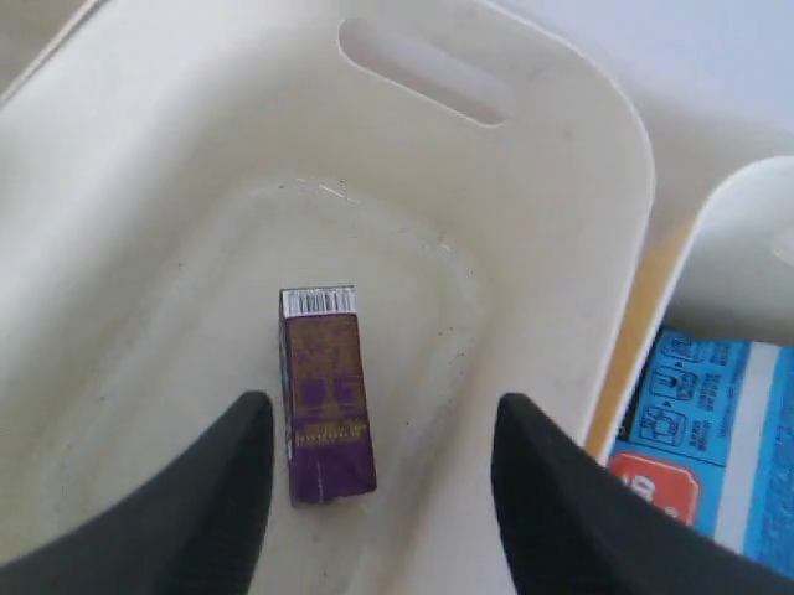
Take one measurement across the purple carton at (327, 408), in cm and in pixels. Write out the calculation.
Physical size ≈ 8.3 cm
Edges: (318, 288), (334, 500)
Size in pixels = √((334 - 318)² + (500 - 288)²) = 213 px
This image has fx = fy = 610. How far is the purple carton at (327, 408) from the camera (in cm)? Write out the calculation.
Distance = focal length × physical size / size in pixels = 610 × 8.3 / 213 = 23.8 cm
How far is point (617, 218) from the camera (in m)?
0.188
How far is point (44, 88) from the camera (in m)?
0.182
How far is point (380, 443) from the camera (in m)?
0.285
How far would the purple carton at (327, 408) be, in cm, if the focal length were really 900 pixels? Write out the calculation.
Distance = focal length × physical size / size in pixels = 900 × 8.3 / 213 = 35.1 cm
